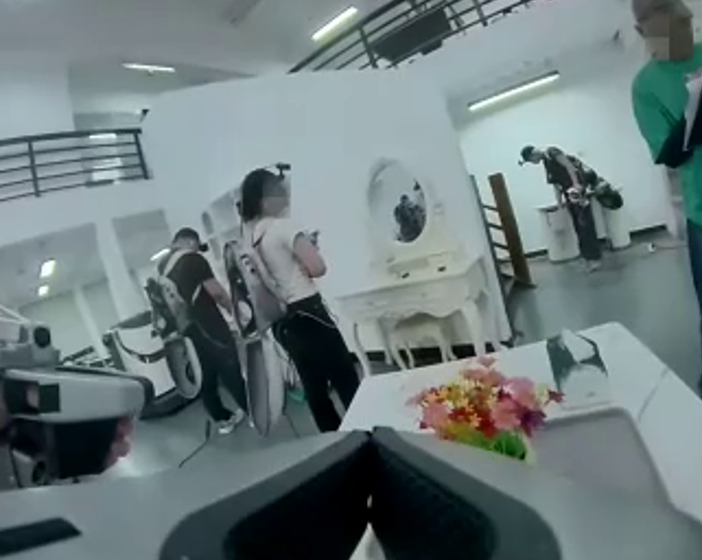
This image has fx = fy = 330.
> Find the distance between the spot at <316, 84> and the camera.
240 centimetres.
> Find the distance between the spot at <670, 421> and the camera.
36 centimetres.
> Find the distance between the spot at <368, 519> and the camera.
10 centimetres.
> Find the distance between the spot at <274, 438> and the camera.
217 centimetres.
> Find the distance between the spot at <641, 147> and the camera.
298 centimetres.
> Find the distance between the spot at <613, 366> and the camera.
54 centimetres.
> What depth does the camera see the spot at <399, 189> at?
228 centimetres.
